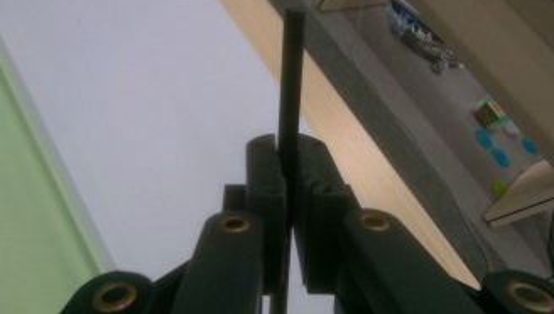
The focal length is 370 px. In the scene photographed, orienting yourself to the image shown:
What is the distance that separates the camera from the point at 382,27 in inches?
74.51

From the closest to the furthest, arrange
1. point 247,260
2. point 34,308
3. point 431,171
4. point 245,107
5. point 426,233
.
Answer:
1. point 247,260
2. point 34,308
3. point 245,107
4. point 426,233
5. point 431,171

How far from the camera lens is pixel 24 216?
0.220 meters

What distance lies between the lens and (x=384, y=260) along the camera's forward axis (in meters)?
0.062

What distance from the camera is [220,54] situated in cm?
36.8

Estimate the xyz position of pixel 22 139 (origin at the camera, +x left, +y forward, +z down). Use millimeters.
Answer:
(176, 239, -12)

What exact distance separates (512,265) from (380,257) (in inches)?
67.29

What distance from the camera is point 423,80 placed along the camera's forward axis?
182.8 cm

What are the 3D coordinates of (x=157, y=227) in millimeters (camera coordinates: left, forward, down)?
(86, 260, 50)

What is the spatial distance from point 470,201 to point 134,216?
156.6 centimetres

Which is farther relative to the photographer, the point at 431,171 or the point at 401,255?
the point at 431,171

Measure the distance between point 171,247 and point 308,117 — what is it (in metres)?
0.209

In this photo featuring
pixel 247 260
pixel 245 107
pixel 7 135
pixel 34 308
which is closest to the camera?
pixel 247 260

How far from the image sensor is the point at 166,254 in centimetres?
25.4

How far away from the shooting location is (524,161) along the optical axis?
1.908 meters

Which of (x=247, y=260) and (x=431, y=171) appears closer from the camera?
(x=247, y=260)

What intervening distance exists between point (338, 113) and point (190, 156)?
0.671 feet

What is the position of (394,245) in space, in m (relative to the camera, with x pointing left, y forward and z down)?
(-0.020, 0.066, 0.015)

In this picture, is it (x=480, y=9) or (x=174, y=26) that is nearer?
(x=174, y=26)

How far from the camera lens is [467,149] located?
171.7 cm

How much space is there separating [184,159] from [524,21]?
1362 mm

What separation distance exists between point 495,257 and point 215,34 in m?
1.482

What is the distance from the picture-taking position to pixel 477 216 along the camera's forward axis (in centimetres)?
151.8
